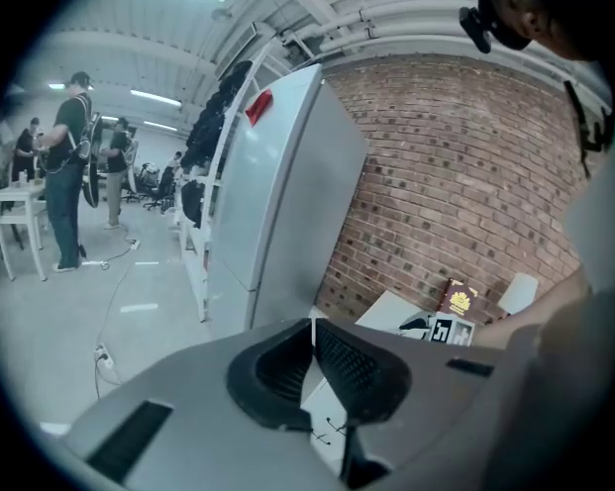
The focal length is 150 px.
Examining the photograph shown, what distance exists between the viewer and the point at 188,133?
133.1 centimetres

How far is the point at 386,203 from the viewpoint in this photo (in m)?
0.753

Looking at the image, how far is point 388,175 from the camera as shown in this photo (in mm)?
735

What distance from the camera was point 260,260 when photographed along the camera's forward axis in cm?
49.9

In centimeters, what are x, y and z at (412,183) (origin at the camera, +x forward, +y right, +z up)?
(65.7, 55.8, 32.9)

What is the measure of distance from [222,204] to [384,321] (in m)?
0.948

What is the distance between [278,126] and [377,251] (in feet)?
2.491

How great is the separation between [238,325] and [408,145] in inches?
50.33

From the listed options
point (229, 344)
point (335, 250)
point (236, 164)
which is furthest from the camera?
point (335, 250)

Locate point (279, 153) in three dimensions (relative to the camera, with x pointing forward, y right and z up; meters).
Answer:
(0.398, -0.084, 0.273)

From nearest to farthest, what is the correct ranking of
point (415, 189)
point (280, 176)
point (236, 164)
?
point (280, 176)
point (236, 164)
point (415, 189)

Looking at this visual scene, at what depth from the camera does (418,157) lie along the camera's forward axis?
621 mm

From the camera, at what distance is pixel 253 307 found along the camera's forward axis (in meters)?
0.566

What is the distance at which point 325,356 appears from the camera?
0.090m

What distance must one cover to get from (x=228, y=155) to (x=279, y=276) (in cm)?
68.5

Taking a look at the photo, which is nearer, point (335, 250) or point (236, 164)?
point (236, 164)

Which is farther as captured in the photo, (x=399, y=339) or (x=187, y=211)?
(x=187, y=211)

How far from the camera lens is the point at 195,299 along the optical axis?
105.0 centimetres

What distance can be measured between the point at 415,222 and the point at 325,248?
50.1 cm

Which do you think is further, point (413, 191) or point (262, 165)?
point (413, 191)

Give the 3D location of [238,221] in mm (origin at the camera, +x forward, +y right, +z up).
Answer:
(550, -272, 95)

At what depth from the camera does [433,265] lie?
0.606 m

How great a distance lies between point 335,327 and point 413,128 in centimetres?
107.6
